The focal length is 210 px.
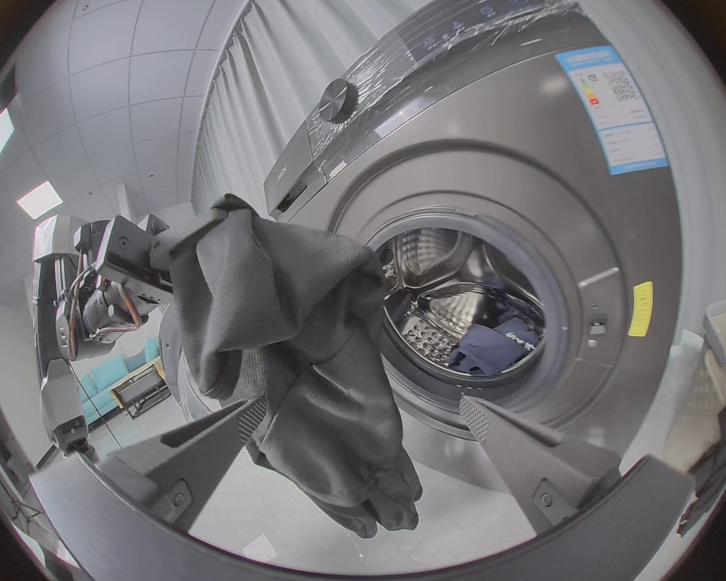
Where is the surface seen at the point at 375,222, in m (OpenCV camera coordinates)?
(0.018, -0.094, 0.279)

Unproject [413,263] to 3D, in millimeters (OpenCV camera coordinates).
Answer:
(150, -81, 612)

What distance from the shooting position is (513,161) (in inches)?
5.55

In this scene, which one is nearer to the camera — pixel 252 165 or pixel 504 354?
pixel 504 354

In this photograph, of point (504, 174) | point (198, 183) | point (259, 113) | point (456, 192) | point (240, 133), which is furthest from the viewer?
point (198, 183)

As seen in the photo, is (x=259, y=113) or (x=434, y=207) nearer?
(x=434, y=207)

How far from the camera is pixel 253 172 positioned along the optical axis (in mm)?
1316

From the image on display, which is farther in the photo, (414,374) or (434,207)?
(414,374)

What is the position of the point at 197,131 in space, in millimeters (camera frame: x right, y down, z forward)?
(-2188, -2140, 1859)

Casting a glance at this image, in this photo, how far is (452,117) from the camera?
15.1 cm

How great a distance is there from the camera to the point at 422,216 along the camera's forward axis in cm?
22.2

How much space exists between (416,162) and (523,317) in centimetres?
46.5

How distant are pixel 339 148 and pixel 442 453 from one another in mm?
613

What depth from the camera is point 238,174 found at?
4.888 ft

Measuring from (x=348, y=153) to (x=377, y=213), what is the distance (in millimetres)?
88

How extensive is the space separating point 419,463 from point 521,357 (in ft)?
1.344

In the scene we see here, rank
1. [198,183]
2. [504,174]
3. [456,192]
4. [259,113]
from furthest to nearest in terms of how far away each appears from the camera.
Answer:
[198,183] > [259,113] > [456,192] > [504,174]

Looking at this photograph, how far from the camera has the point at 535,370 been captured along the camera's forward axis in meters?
0.209

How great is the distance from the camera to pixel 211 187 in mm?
2137

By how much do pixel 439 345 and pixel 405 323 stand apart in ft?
0.404

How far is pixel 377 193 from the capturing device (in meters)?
0.256

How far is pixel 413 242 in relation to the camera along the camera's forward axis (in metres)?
0.575

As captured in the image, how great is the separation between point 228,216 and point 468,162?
214 millimetres
